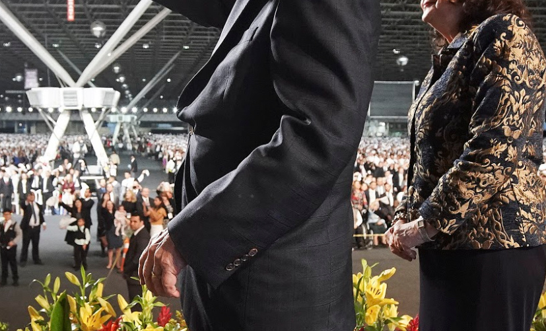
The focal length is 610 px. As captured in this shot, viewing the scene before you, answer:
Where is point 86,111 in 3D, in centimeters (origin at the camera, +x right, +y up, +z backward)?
(-581, 167, -1820)

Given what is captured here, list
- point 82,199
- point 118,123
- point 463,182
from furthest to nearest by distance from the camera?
1. point 118,123
2. point 82,199
3. point 463,182

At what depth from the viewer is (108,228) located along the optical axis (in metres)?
10.1

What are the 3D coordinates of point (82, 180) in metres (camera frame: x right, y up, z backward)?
(-5.63, -0.44, -17.45)

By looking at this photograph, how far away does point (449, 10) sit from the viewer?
6.61 ft

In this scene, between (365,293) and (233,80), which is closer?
(233,80)

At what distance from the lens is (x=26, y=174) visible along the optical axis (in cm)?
1664

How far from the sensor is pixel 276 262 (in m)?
1.18

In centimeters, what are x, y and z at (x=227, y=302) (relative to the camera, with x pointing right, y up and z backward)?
(-9, -25, -119)

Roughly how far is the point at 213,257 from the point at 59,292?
5.56 ft

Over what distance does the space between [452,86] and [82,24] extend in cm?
3292

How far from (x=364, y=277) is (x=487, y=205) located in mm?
1247

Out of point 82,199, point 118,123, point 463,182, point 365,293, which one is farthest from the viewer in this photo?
point 118,123

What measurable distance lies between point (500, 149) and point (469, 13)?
505 mm

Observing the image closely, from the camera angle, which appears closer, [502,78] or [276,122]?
[276,122]

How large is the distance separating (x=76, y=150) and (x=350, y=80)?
27213 millimetres

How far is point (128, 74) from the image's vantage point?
2191 inches

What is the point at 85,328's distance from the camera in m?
2.27

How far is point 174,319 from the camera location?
2604 mm

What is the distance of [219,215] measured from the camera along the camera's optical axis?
3.46ft

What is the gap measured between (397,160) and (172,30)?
15.6 metres

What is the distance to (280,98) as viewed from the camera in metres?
1.08

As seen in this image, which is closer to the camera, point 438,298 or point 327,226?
point 327,226
